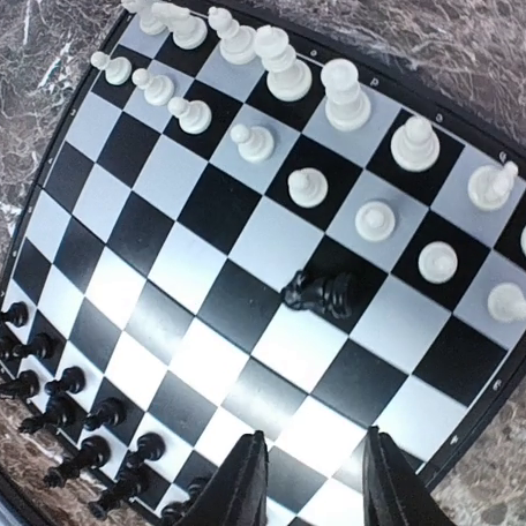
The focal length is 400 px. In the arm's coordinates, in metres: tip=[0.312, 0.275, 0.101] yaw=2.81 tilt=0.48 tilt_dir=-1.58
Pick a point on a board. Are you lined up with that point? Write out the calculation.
Board: at (158, 243)
Spot straight below the gripper: (343, 370)
Offset right in the picture ≈ -0.087 m
Offset up in the picture ≈ 0.057 m
Picture right, in the arm's axes = (cos(yaw), sin(yaw)) = (cos(2.81), sin(2.81)) = (-0.946, 0.326)
Picture up, in the arm's axes = (-sin(yaw), cos(yaw)) = (-0.326, -0.946)
Move = offset right · picture right + offset up · picture up = -0.087 · (-0.946, 0.326) + 0.057 · (-0.326, -0.946) = (0.064, -0.082) m
Goal = tip + move = (0.312, 0.275) + (0.064, -0.082) = (0.376, 0.193) m
Length of the move = √(0.064² + (-0.082)²) = 0.104 m
Lined up (within 0.02 m)? 0.104 ≥ 0.02, so no
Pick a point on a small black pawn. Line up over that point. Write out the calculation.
Small black pawn: at (110, 413)
Spot straight below the gripper: (343, 370)
Offset right in the picture ≈ -0.123 m
Offset up in the picture ≈ -0.034 m
Picture right, in the arm's axes = (cos(yaw), sin(yaw)) = (cos(2.81), sin(2.81)) = (-0.946, 0.326)
Picture up, in the arm's axes = (-sin(yaw), cos(yaw)) = (-0.326, -0.946)
Move = offset right · picture right + offset up · picture up = -0.123 · (-0.946, 0.326) + (-0.034) · (-0.326, -0.946) = (0.127, -0.008) m
Goal = tip + move = (0.312, 0.275) + (0.127, -0.008) = (0.439, 0.267) m
Length of the move = √(0.127² + (-0.008)²) = 0.127 m
Already lined up (within 0.02 m)? 0.127 ≥ 0.02, so no
